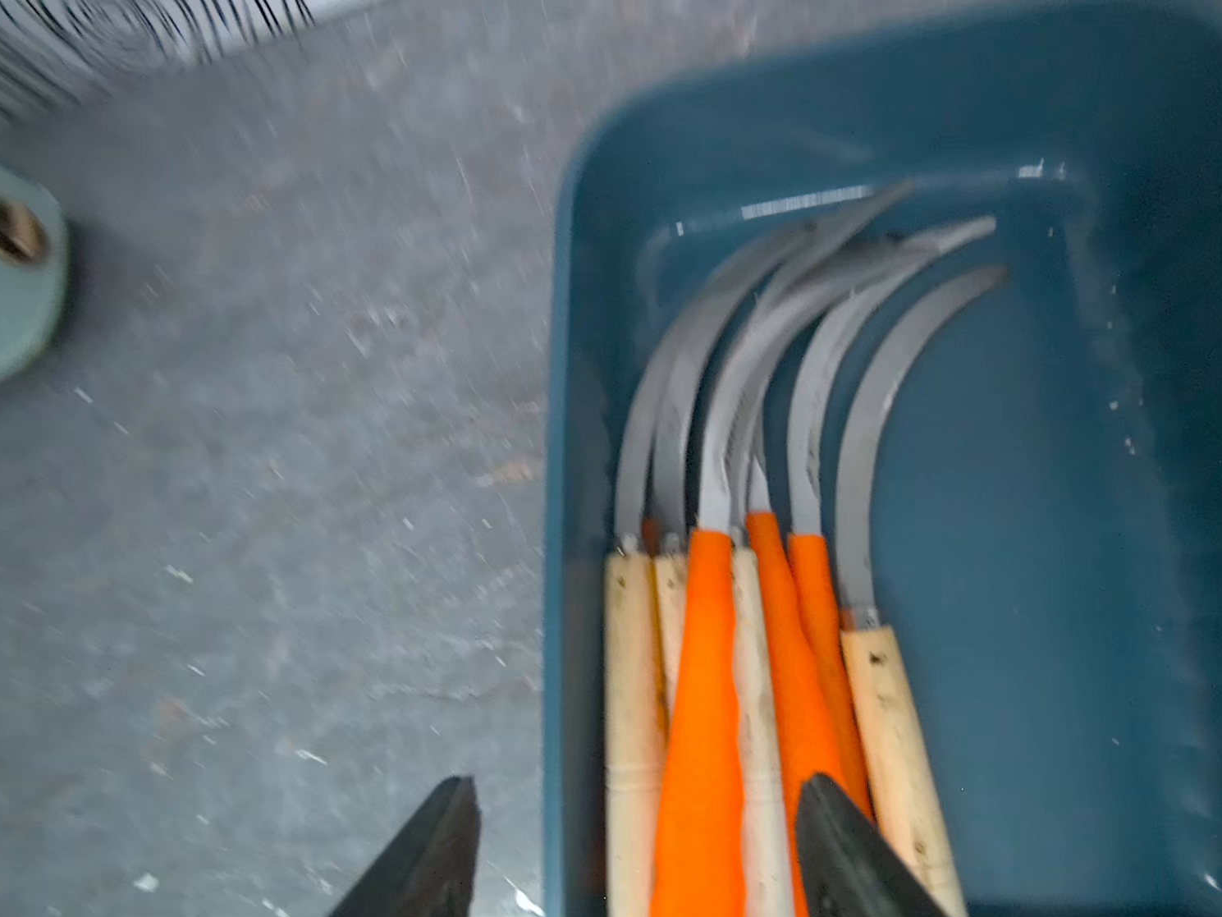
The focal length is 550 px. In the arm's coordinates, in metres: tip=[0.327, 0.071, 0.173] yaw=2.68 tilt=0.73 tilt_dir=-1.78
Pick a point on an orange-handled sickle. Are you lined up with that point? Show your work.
Orange-handled sickle: at (704, 681)
Spot straight below the gripper: (704, 726)
Gap right in the picture ≈ -0.001 m
Gap up in the picture ≈ 0.013 m
Picture right, in the arm's axes = (cos(yaw), sin(yaw)) = (cos(2.68), sin(2.68)) = (-0.895, 0.445)
Picture up, in the arm's axes = (-sin(yaw), cos(yaw)) = (-0.445, -0.895)
Move = gap right * picture right + gap up * picture up = -0.001 * (-0.895, 0.445) + 0.013 * (-0.445, -0.895) = (-0.005, -0.012) m
Goal = tip + move = (0.327, 0.071) + (-0.005, -0.012) = (0.322, 0.059) m
Distance to move = sqrt((-0.005)^2 + (-0.012)^2) = 0.013 m
Lined up (within 0.02 m)? 0.013 < 0.02, so yes
